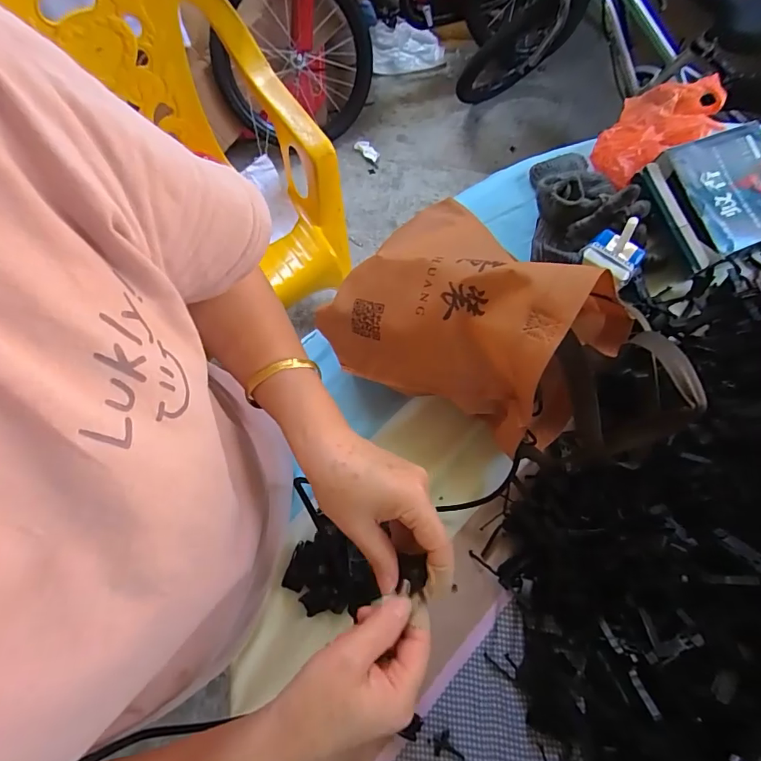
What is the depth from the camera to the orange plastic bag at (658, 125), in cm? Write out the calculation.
Opposite edges: (591, 163), (722, 86)
Physical span across the view ≈ 18.8 cm
Apparent span = sqrt((722 - 591)^2 + (163 - 86)^2) = 152 px
Focal length ≈ 470 px
Distance = focal length * physical span / apparent span = 470 * 18.8 / 152 = 58.1 cm
